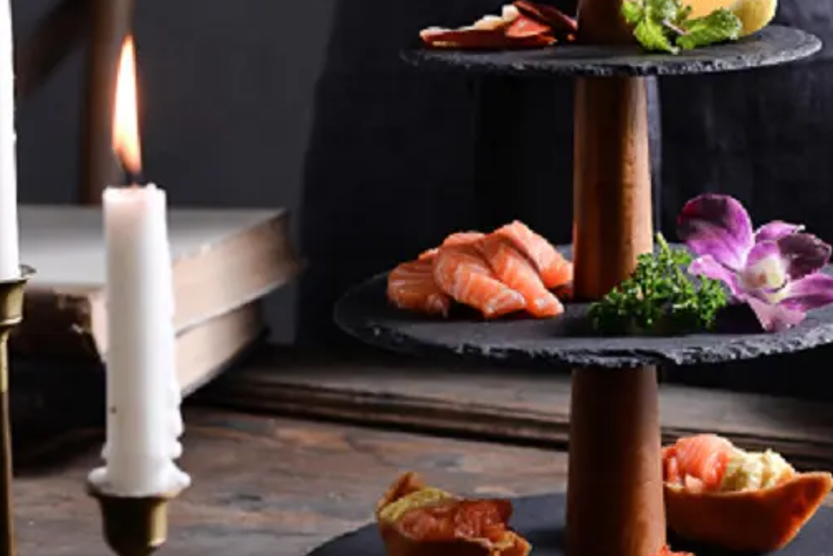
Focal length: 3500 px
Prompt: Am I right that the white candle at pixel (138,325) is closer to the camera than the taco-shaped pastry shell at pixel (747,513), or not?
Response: yes

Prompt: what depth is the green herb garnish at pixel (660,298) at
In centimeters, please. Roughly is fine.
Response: 150 centimetres

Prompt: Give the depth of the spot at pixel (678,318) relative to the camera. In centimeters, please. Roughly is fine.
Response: 150 centimetres

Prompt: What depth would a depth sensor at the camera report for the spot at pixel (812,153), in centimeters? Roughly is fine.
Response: 204 centimetres

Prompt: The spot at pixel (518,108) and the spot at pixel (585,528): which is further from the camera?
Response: the spot at pixel (518,108)

